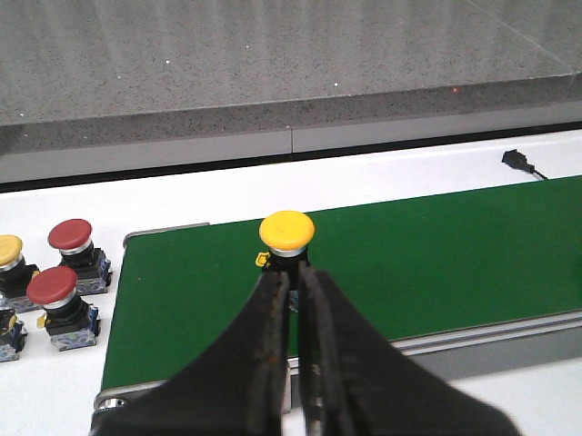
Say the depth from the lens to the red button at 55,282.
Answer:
about 36.6 centimetres
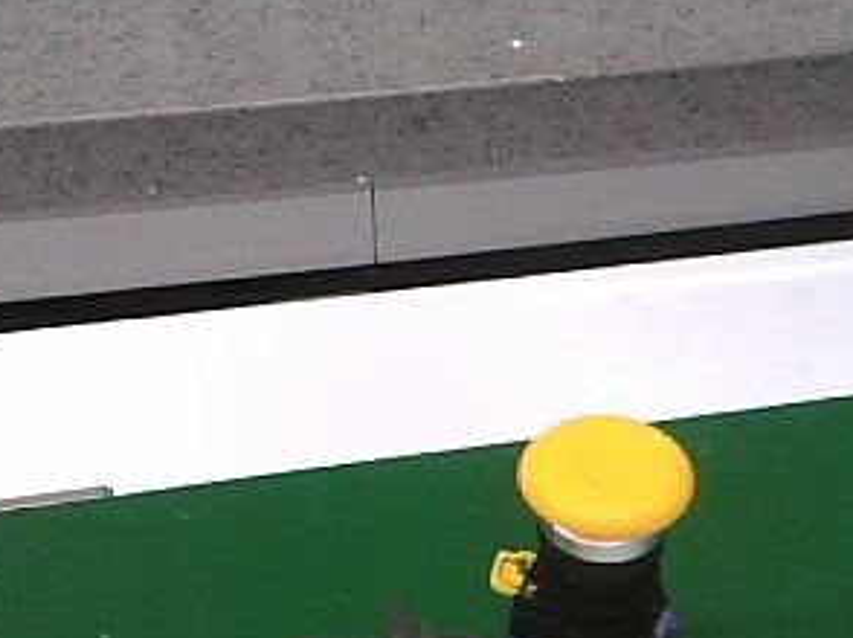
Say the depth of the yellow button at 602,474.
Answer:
about 31.3 centimetres
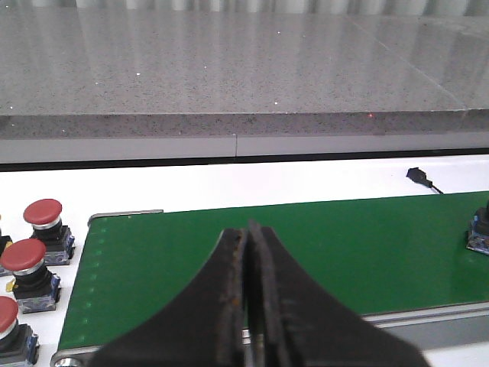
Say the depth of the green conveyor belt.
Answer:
about 38.0 centimetres
